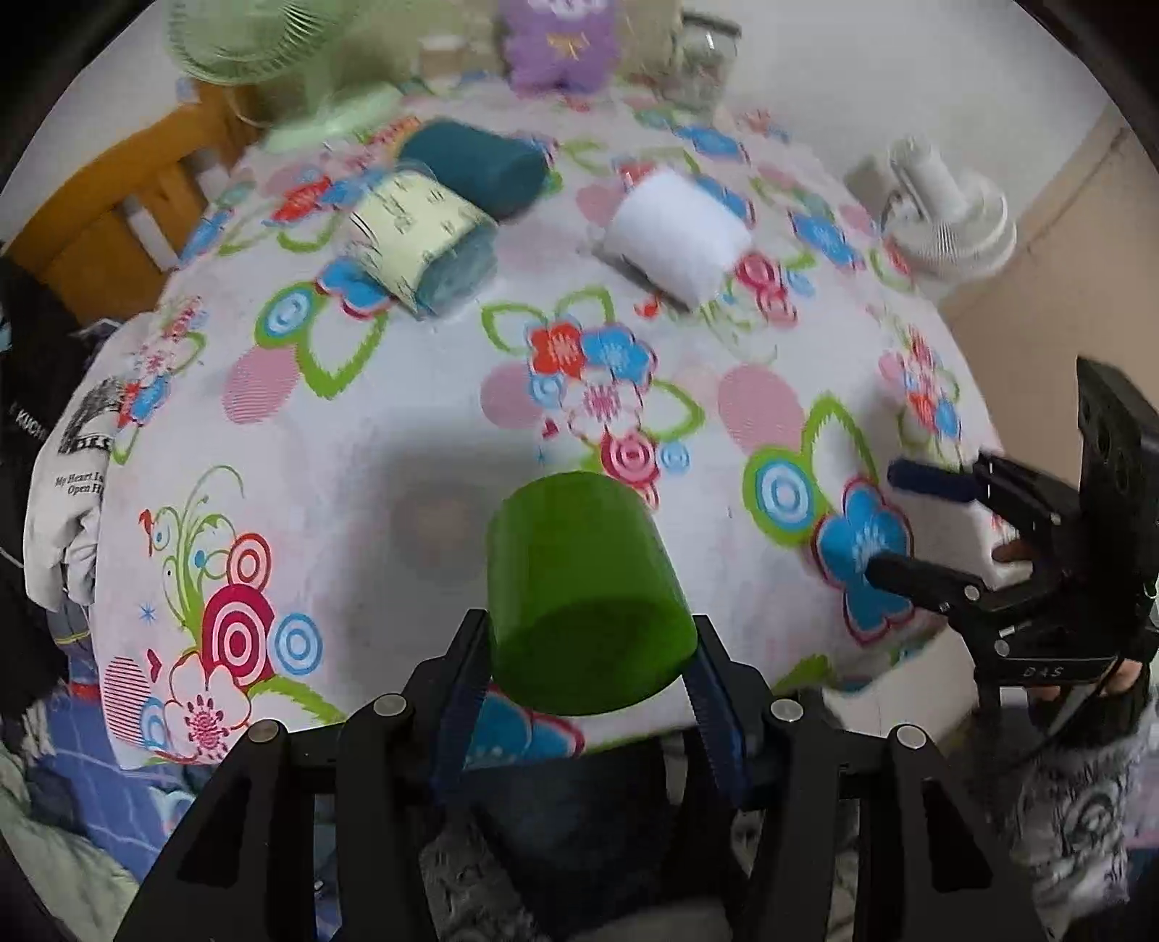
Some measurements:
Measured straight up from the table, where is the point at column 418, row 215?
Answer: 0.061 meters.
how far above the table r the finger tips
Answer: 0.057 meters.
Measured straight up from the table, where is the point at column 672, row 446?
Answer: 0.000 meters.
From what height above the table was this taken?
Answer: 0.191 meters.
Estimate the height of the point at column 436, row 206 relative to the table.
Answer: 0.062 meters.
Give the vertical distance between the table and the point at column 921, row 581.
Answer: 0.068 meters.
